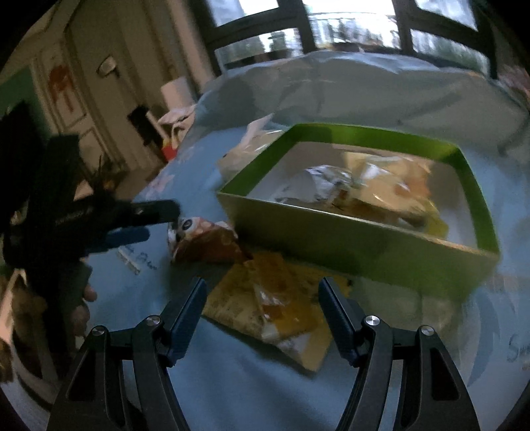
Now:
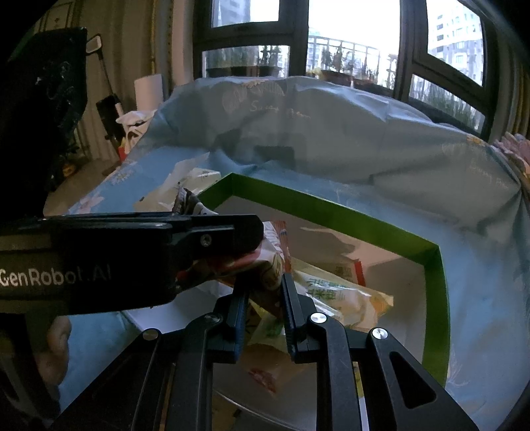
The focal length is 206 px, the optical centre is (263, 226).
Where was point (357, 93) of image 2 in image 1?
[369, 56]
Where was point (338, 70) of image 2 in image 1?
[345, 40]
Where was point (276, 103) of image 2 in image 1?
[307, 75]
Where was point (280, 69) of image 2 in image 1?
[292, 49]
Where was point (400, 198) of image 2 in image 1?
[427, 133]
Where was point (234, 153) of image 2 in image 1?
[282, 122]
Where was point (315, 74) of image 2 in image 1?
[326, 47]
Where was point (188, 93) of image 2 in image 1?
[223, 83]
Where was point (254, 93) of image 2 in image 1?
[285, 71]
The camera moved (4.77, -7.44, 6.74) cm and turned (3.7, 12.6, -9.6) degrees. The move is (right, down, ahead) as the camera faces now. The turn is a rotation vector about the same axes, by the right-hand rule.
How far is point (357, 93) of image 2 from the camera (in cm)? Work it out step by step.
Match in image 1: (369, 56)
Lens distortion: too large to triangulate
Estimated depth ~ 38.9 cm
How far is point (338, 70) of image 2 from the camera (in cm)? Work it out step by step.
Match in image 1: (345, 40)
Lens distortion: too large to triangulate
Estimated depth ~ 82.4 cm
